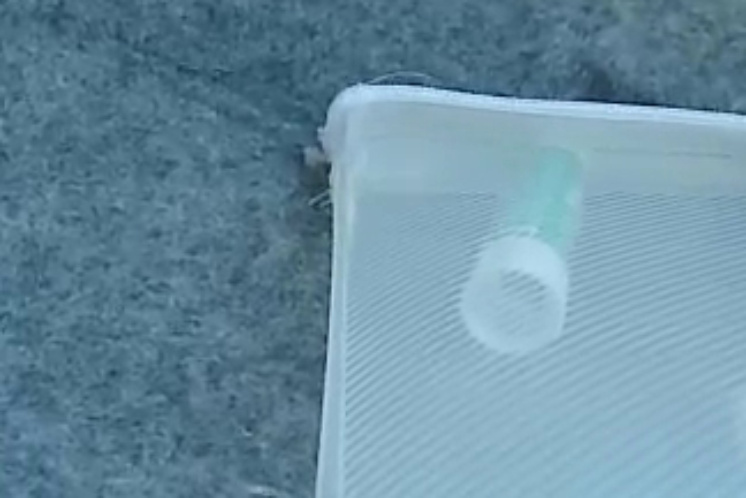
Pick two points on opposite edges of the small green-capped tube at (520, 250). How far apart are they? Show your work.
Actual size ≈ 4.4 cm
Edge pixels: (509, 352), (529, 173)
Size in the image = sqrt((529 - 509)^2 + (352 - 173)^2) = 180 px
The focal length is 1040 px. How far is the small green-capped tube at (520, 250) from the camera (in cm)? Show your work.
Distance = focal length * actual size / size in the image = 1040 * 4.4 / 180 = 25.4 cm
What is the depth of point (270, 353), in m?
0.268
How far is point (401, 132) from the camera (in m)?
0.261
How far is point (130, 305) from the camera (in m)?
0.269
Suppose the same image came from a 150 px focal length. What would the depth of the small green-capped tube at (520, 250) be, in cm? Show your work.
Distance = focal length * actual size / size in the image = 150 * 4.4 / 180 = 3.7 cm
